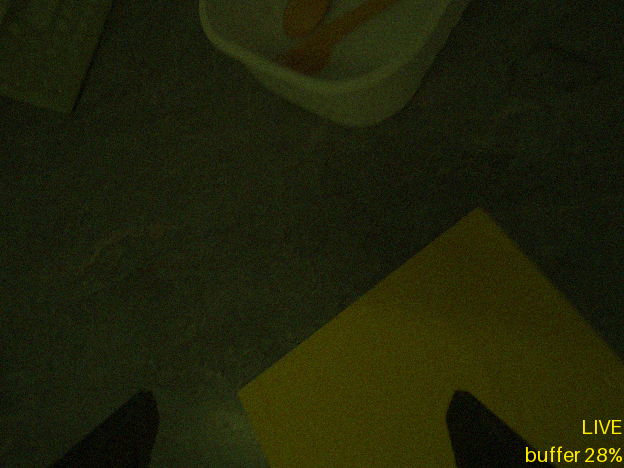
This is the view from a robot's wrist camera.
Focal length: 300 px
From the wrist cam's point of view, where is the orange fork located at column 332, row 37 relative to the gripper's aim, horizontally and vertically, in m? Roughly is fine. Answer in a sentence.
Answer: The end effector points straight at the orange fork located at column 332, row 37 after shifting 0.03 meters right and 0.11 meters up.
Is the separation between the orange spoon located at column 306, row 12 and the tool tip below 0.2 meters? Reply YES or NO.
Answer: NO
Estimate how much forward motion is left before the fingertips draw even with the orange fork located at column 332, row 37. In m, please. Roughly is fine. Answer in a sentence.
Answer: For the fingertips to be even with the orange fork located at column 332, row 37, the arm must advance 0.21 meters.
